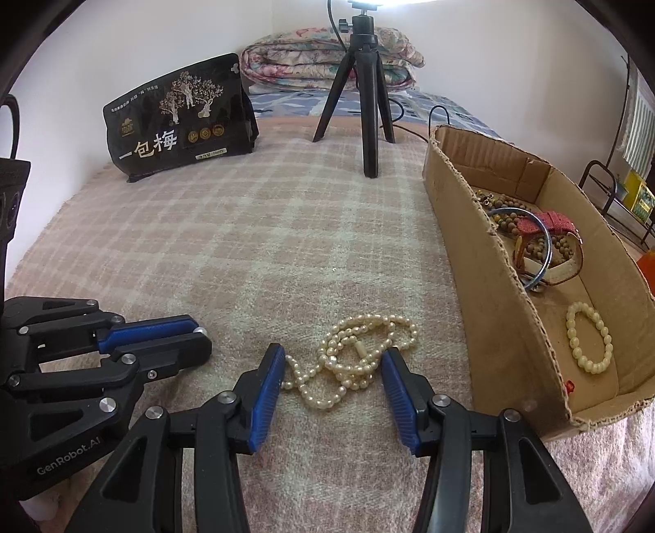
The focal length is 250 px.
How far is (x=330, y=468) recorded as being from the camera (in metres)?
0.088

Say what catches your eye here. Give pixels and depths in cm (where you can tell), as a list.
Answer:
- black printed bag (179, 119): 24.2 cm
- black tripod (368, 103): 22.0 cm
- pearl necklace (361, 349)
- cardboard box (491, 288): 9.2 cm

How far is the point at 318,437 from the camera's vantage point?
0.097m

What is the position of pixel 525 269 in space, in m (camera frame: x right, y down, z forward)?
(0.142, -0.011, 0.142)

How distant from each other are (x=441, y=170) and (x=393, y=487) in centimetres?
18.6

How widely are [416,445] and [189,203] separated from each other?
0.865 ft

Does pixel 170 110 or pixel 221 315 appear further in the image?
pixel 170 110

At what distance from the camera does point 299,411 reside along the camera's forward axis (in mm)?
105

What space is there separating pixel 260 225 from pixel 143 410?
155mm

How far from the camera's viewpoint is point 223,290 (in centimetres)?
14.8

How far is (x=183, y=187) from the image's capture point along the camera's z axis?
243 mm

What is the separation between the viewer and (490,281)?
93 millimetres

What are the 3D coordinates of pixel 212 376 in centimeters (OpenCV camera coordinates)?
(-6.0, 4.7, 11.4)

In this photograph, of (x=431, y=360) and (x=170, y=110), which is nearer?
(x=431, y=360)

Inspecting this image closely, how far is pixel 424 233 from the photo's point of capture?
18.1cm

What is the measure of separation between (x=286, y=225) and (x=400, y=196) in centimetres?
10.9

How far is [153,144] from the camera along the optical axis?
25.4 cm

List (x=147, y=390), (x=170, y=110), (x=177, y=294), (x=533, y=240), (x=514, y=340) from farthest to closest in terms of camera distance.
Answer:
(x=170, y=110) > (x=533, y=240) > (x=177, y=294) > (x=147, y=390) > (x=514, y=340)
